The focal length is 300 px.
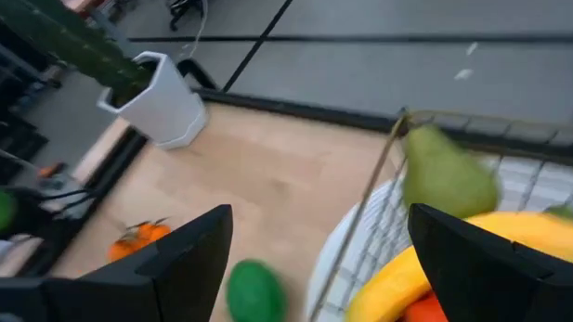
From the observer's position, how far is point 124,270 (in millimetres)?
60

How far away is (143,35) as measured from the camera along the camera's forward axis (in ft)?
10.805

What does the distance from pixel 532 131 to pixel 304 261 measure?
29.6 centimetres

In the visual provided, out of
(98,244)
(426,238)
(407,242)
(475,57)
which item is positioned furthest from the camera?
(475,57)

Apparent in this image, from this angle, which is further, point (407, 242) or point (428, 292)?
point (407, 242)

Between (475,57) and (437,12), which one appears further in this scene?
(437,12)

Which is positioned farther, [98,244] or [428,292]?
[98,244]

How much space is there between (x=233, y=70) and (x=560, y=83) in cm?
184.2

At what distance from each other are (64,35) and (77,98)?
334.6 cm

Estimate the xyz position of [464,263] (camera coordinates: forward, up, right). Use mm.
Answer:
(76, -26, 46)

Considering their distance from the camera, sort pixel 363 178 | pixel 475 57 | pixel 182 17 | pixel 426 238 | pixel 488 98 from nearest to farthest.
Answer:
pixel 426 238 < pixel 363 178 < pixel 488 98 < pixel 475 57 < pixel 182 17

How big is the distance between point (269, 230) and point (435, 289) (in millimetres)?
338

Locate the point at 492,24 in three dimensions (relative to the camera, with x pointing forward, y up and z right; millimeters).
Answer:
(1484, 684, 1034)

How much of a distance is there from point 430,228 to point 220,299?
1.201ft

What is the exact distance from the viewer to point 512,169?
0.321m

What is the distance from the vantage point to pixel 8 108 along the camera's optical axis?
3292 mm

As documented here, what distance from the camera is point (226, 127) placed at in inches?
22.46

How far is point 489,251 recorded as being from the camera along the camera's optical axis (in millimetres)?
68

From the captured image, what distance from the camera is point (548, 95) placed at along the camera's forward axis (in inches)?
46.84

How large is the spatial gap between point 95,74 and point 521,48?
65.89 inches

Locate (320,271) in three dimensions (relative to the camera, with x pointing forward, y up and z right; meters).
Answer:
(0.354, -0.131, 0.041)

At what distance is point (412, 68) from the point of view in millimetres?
1544

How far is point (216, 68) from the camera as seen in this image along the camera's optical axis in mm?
2323
